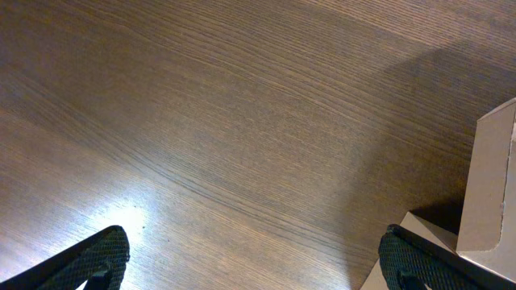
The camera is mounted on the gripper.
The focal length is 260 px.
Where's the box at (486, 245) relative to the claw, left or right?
Right.
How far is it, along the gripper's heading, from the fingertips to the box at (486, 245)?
0.064 metres.
